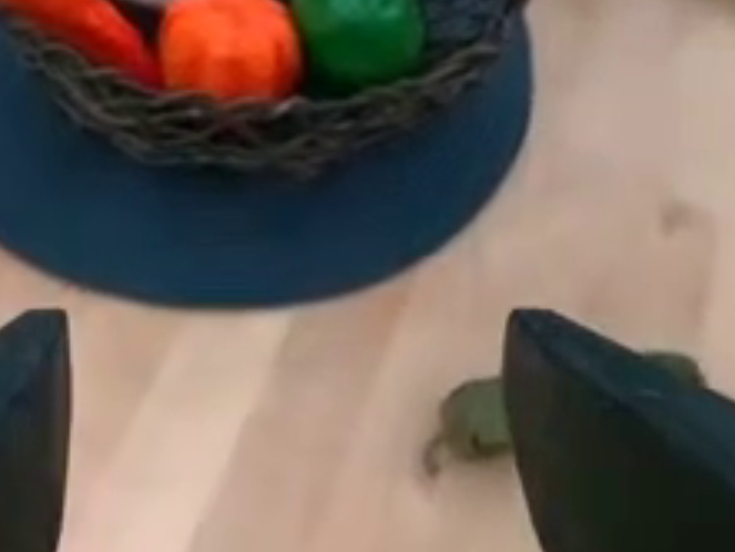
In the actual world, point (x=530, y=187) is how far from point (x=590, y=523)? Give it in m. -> Best guess: 0.515 m.
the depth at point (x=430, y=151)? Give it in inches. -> The depth is 23.5 in.
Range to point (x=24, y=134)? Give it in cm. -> It's roughly 55.4 cm from the lens.
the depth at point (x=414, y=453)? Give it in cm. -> About 50.0 cm.
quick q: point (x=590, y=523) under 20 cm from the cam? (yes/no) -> Yes
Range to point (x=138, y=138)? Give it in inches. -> Approximately 19.9 in.
